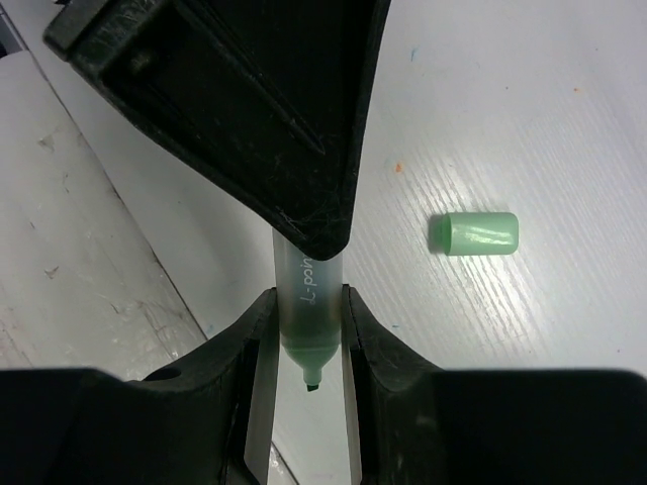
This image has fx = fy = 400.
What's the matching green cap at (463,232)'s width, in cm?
2.3 centimetres
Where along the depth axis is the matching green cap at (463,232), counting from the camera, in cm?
21.5 centimetres
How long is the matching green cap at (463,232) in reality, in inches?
1.7 inches
